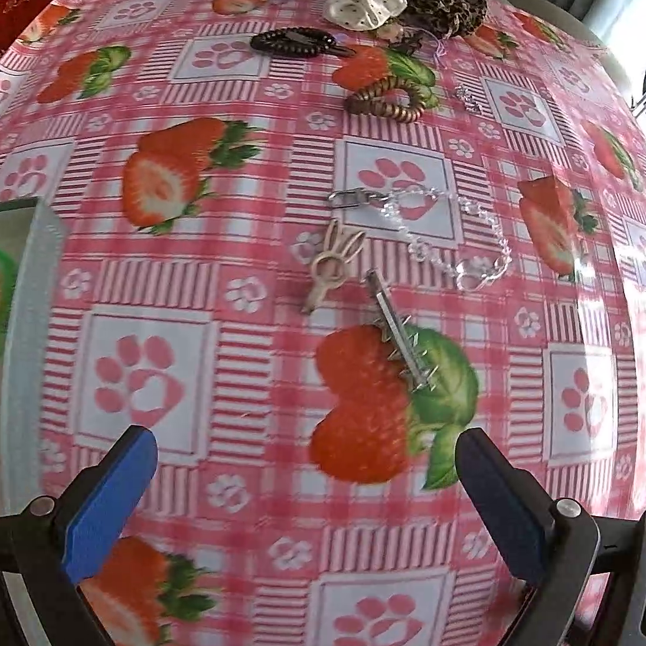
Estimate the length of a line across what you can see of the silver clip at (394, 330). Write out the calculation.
Real size ≈ 6.3 cm
Edge pixels: (365, 273), (424, 388)
Size in pixels = sqrt((424 - 365)^2 + (388 - 273)^2) = 129 px
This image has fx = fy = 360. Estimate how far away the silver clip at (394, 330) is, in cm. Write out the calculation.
Distance = focal length * real size / size in pixels = 360 * 6.3 / 129 = 17.6 cm
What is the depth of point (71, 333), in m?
0.163
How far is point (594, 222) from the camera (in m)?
0.208
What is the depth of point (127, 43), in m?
0.226
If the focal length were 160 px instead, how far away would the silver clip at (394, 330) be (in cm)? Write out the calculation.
Distance = focal length * real size / size in pixels = 160 * 6.3 / 129 = 7.8 cm
